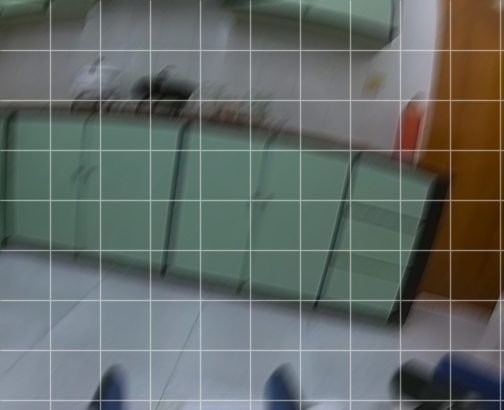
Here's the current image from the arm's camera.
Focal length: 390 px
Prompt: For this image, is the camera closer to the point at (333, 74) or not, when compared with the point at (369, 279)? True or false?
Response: False

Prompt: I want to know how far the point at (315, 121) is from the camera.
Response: 2.1 m

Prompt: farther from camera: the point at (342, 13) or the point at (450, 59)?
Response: The point at (450, 59)

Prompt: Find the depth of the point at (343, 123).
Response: 2.1 m

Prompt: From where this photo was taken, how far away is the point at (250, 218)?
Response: 1.7 m

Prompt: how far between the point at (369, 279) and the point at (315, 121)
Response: 0.9 m

